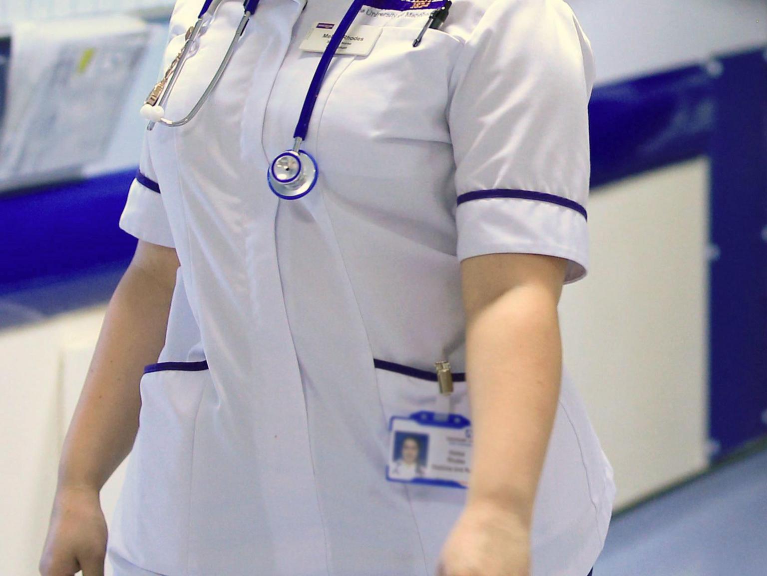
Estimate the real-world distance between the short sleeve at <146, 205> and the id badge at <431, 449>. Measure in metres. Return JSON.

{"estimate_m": 0.49}

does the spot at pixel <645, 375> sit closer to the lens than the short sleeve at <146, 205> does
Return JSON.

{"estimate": false}

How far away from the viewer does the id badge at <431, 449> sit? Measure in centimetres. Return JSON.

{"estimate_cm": 230}

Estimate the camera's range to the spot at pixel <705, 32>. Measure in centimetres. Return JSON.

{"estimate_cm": 438}

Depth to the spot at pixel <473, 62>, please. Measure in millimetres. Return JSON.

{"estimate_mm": 2243}

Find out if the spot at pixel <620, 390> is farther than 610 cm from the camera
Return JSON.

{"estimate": false}

